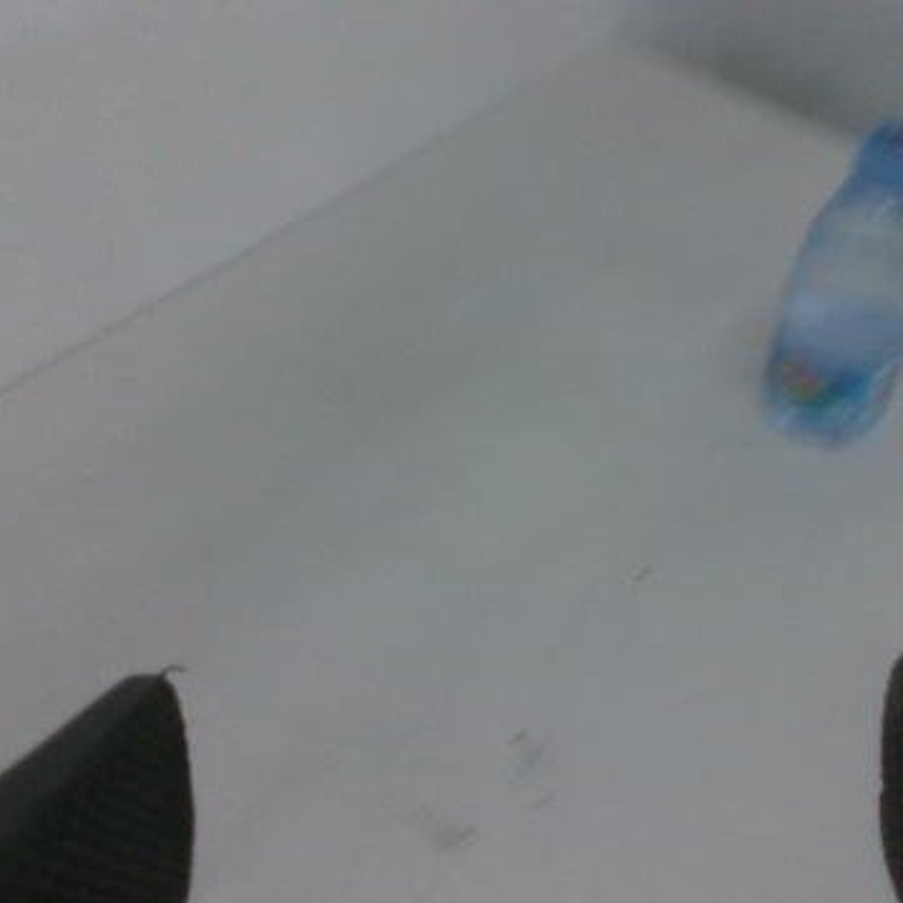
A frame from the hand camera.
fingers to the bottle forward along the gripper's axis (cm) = 40.4
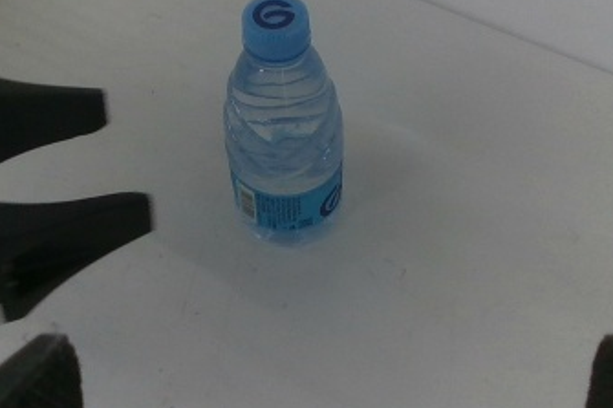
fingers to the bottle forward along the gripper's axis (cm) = 29.0
